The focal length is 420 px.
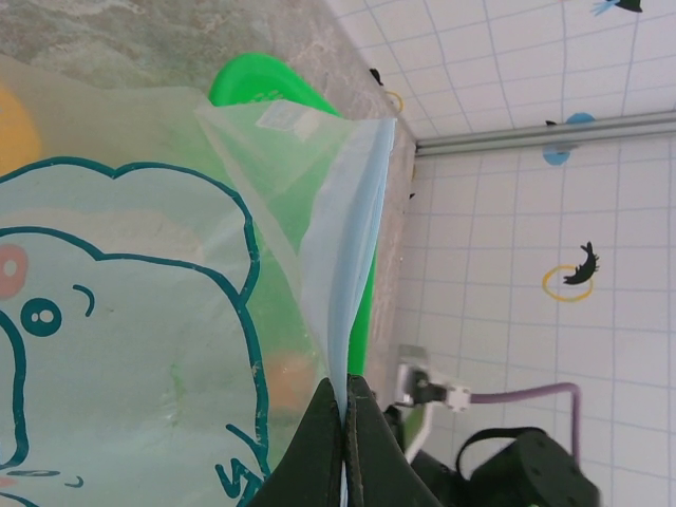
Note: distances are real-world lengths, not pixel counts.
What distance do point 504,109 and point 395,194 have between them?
25.9cm

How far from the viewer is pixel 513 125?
0.82 m

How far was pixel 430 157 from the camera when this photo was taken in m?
0.94

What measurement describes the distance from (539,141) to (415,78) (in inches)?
11.11

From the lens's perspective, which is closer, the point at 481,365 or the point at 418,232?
the point at 481,365

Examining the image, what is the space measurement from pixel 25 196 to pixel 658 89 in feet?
2.79

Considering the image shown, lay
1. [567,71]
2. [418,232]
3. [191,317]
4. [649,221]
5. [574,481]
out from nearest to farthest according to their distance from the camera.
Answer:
[191,317]
[574,481]
[567,71]
[649,221]
[418,232]

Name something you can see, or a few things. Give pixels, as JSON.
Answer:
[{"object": "clear bag", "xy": [128, 318]}]

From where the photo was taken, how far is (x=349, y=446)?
0.214 ft

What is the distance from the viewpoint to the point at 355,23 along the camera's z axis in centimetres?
62.9

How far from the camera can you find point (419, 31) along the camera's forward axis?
0.62 metres

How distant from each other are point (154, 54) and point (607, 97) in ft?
2.35

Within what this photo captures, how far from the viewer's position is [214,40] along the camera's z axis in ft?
1.31

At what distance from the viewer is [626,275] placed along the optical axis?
2.302 ft

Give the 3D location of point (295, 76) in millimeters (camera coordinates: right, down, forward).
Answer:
(-36, -155, 359)

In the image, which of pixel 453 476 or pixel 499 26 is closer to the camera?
pixel 453 476

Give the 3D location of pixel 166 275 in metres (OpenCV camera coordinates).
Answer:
(-0.099, 0.011, 0.240)

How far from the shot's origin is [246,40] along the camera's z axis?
437 millimetres
